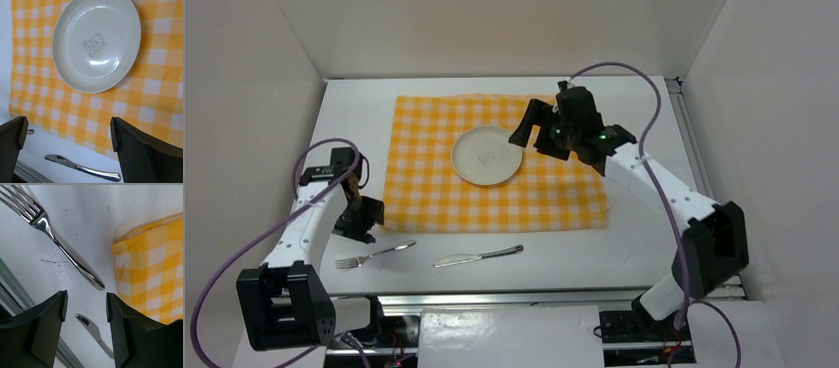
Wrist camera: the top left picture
**Question:** Tell me the distance from the camera to the knife at (83, 168). (in centimetres) Answer in JSON.
**Answer:** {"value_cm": 39}

**Question:** What left-right shift would put the TCP in line with the yellow-and-white checked cloth at (171, 96) (centimetres)? Answer in JSON. Use signs: + is right.
**Answer:** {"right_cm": 16}

**Question:** How far does the yellow-and-white checked cloth at (171, 96) lie from the point of view of this shot (centimetres)? Answer in JSON.
**Answer:** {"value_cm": 27}

